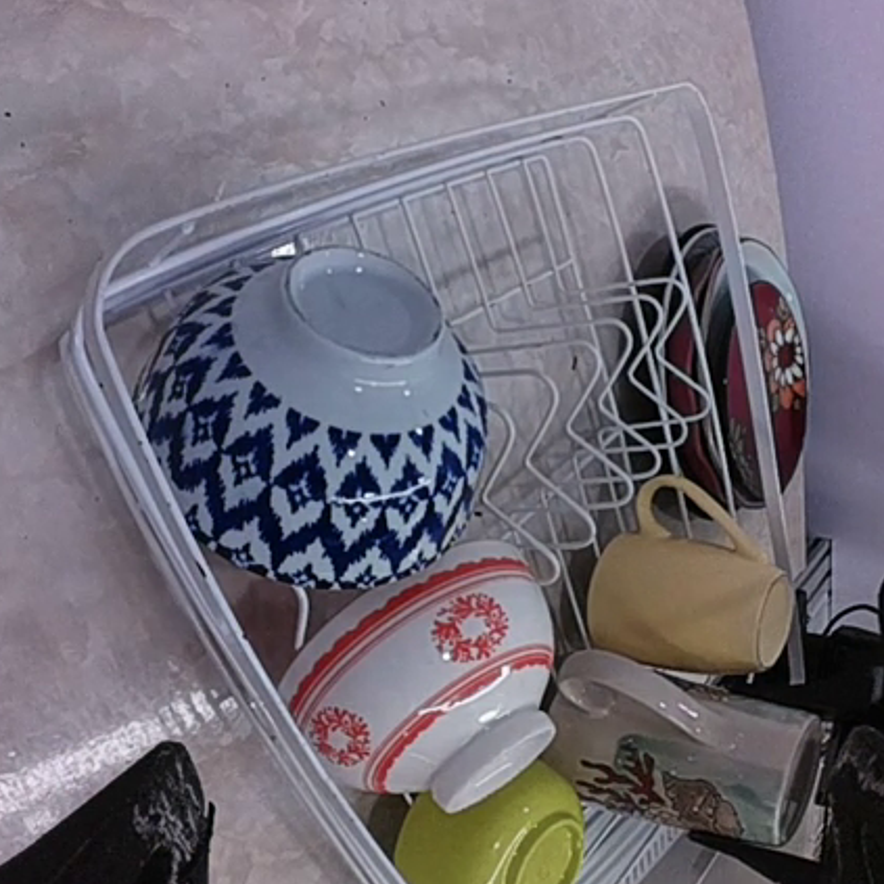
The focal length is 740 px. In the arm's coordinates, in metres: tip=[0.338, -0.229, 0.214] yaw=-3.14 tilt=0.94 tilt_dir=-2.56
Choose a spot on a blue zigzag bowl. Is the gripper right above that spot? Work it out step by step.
Blue zigzag bowl: pixel (310, 398)
Spot straight below the gripper: (80, 572)
Offset right in the picture ≈ 0.032 m
Offset up in the picture ≈ 0.058 m
Picture right, in the arm's axes = (cos(yaw), sin(yaw)) = (cos(-3.14), sin(-3.14)) = (-1.000, -0.002)
Picture up, in the arm's axes = (-sin(yaw), cos(yaw)) = (0.002, -1.000)
Move = offset right * picture right + offset up * picture up = 0.032 * (-1.000, -0.002) + 0.058 * (0.002, -1.000) = (-0.032, -0.058) m
New position = tip + move = (0.338, -0.229) + (-0.032, -0.058) = (0.306, -0.287) m
Distance to move = sqrt((-0.032)^2 + (-0.058)^2) = 0.066 m
Lined up (within 0.02 m)? 0.066 >= 0.02, so no
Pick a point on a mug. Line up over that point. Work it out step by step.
Mug: pixel (682, 605)
Spot straight below the gripper: (80, 572)
Offset right in the picture ≈ 0.280 m
Offset up in the picture ≈ -0.050 m
Picture right, in the arm's axes = (cos(yaw), sin(yaw)) = (cos(-3.14), sin(-3.14)) = (-1.000, -0.002)
Picture up, in the arm's axes = (-sin(yaw), cos(yaw)) = (0.002, -1.000)
Move = offset right * picture right + offset up * picture up = 0.280 * (-1.000, -0.002) + (-0.050) * (0.002, -1.000) = (-0.280, 0.049) m
New position = tip + move = (0.338, -0.229) + (-0.280, 0.049) = (0.058, -0.180) m
Distance to move = sqrt((-0.280)^2 + 0.049^2) = 0.284 m
Lined up before the move (within 0.02 m)? 0.284 >= 0.02, so no
